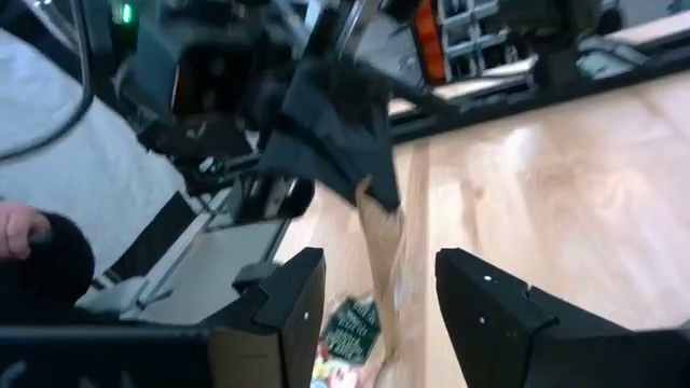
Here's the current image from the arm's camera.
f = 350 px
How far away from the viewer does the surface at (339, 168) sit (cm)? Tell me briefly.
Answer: The camera is separated from the surface at (339, 168) by 17.6 centimetres.
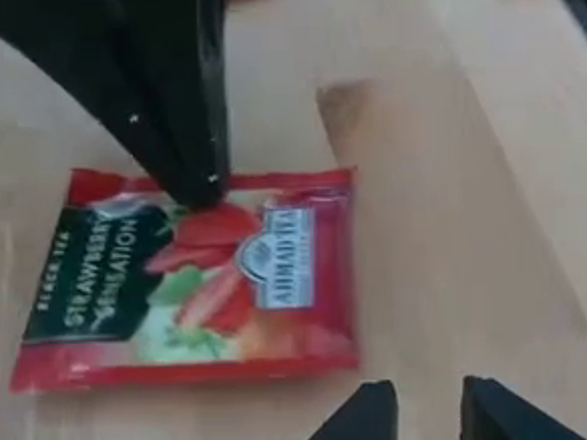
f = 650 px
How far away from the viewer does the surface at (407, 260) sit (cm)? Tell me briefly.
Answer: The camera is separated from the surface at (407, 260) by 16.2 centimetres.
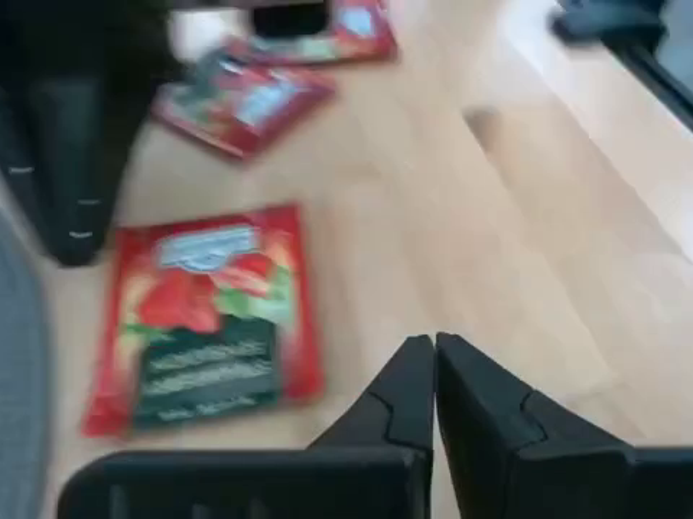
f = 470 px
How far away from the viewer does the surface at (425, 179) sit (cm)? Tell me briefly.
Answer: The camera is separated from the surface at (425, 179) by 18.1 centimetres.
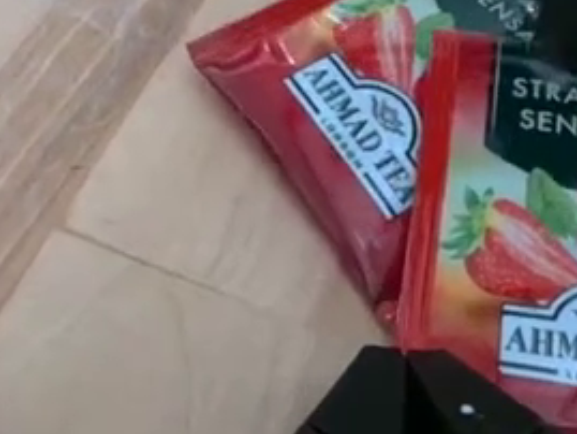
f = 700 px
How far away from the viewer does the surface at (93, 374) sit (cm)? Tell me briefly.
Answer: The camera is separated from the surface at (93, 374) by 10.5 centimetres.
